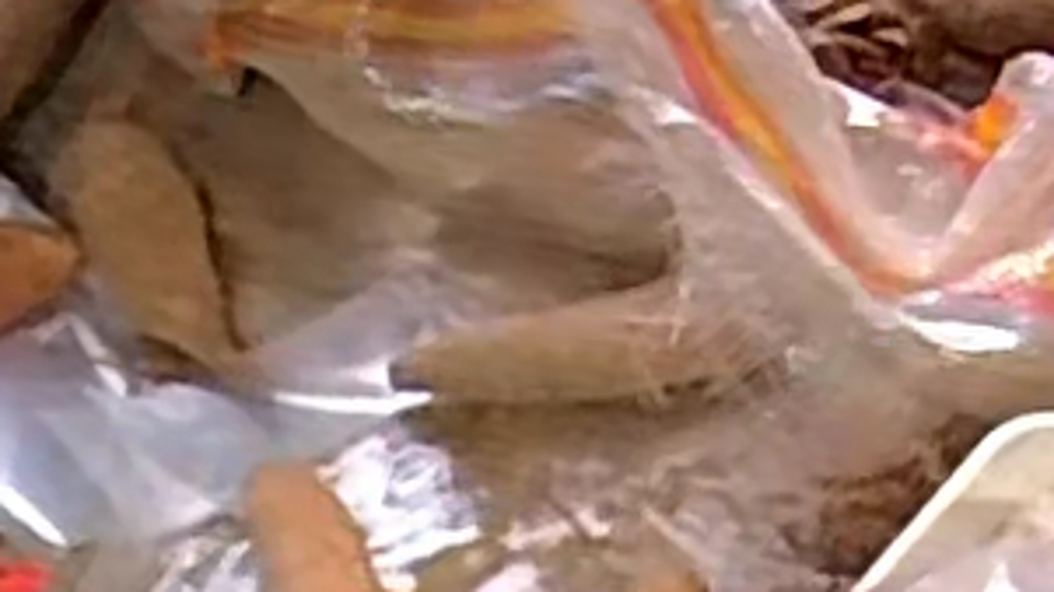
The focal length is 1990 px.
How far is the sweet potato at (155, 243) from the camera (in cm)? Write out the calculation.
Edges: (92, 116), (216, 369)
True size ~ 9.6 cm
Size in the image = sqrt((216 - 92)**2 + (369 - 116)**2) = 282 px
Depth = focal length * true size / size in the image = 1990 * 9.6 / 282 = 67.7 cm
